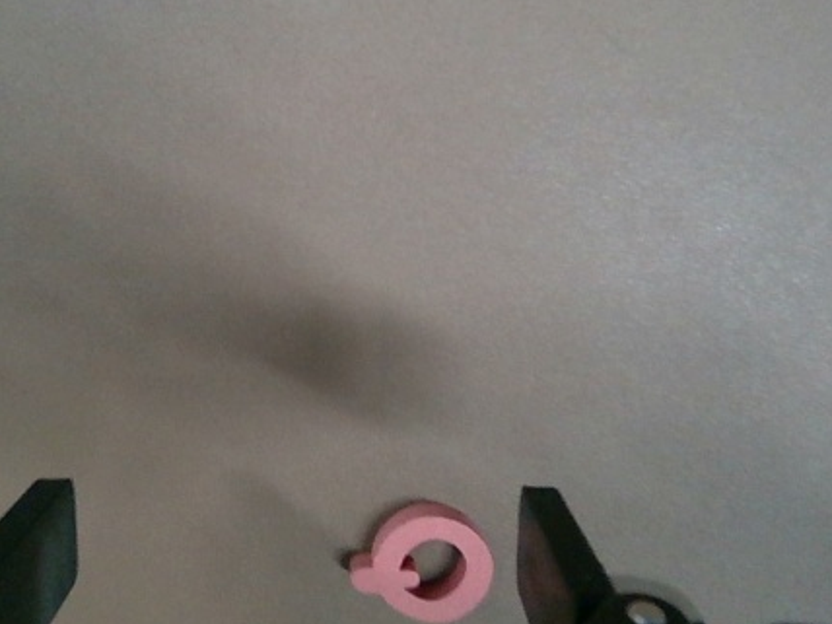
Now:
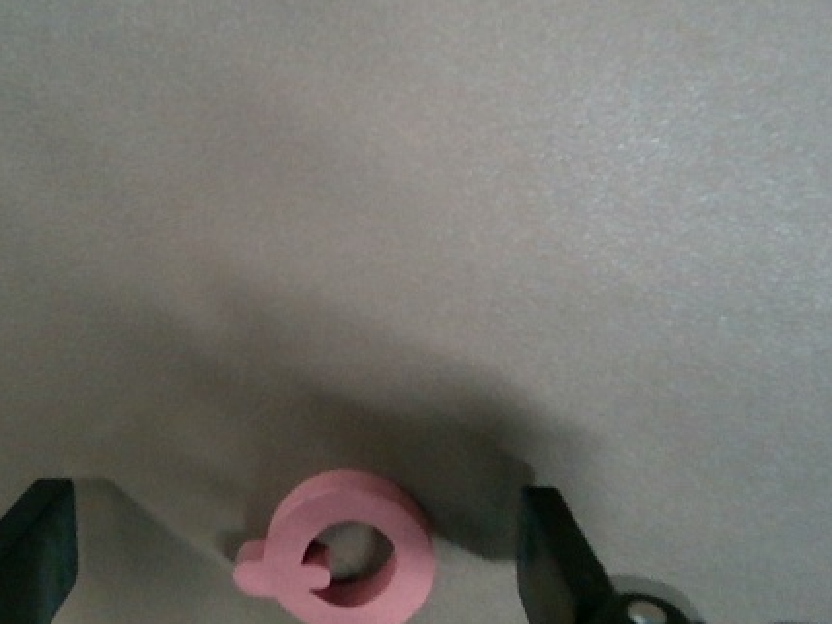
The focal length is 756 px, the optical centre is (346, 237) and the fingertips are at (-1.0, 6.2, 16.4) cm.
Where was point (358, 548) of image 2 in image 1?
[439, 559]
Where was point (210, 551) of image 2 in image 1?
[331, 561]
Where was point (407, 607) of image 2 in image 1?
[473, 600]
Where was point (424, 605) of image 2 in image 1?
[485, 598]
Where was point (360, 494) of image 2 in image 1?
[440, 519]
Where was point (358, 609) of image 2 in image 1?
[439, 601]
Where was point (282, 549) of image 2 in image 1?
[385, 559]
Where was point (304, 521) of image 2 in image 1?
[400, 540]
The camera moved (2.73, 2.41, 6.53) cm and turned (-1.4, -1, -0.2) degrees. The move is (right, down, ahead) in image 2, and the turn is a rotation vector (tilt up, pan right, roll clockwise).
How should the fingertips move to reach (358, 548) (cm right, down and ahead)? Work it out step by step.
Same point in image 1: (439, 559)
Lens distortion: small
Corrected for the turn = (439, 559) rotated by (1.4, 1, 0.2) degrees = (450, 538)
Parallax in x = 450 - 358 = 92 px
Pixels from centre = 450 - 346 = 104 px
Depth = (focal length · move right - pixels from centre · move ahead) / parallax = (756 · 2.73 - 104 · 6.53) / 92 = (2063.88 - 679.12) / 92 = 1384.76 / 92 = 15.1 cm
Right of the camera = (x - centre x) · depth / focal length = (358 - 346) · 15.1 / 756 = 0.2 cm
Down from the camera = (y - centre y) · depth / focal length = (548 - 237) · 15.1 / 756 = 6.2 cm
From the fingertips = (right, down, depth) - fingertips = (0.2, 6.2, 15.1) - (-1.0, 6.2, 16.4) = (1.2, 0.0, -1.3) cm
Between the fingers? yes
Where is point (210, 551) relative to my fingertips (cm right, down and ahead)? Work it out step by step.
Same point in image 1: (331, 561)
Lens distortion: small
Corrected for the turn = (331, 561) rotated by (1.4, 1, 0.2) degrees = (343, 539)
Parallax in x = 343 - 210 = 133 px
Pixels from centre = 343 - 346 = -3 px
Depth = (focal length · move right - pixels from centre · move ahead) / parallax = (756 · 2.73 - (-3) · 6.53) / 133 = (2063.88 - (-19.59)) / 133 = 2083.47 / 133 = 15.7 cm
Right of the camera = (x - centre x) · depth / focal length = (210 - 346) · 15.7 / 756 = -2.8 cm
Down from the camera = (y - centre y) · depth / focal length = (551 - 237) · 15.7 / 756 = 6.5 cm
From the fingertips = (right, down, depth) - fingertips = (-2.8, 6.5, 15.7) - (-1.0, 6.2, 16.4) = (-1.8, 0.3, -0.7) cm
Between the fingers? yes
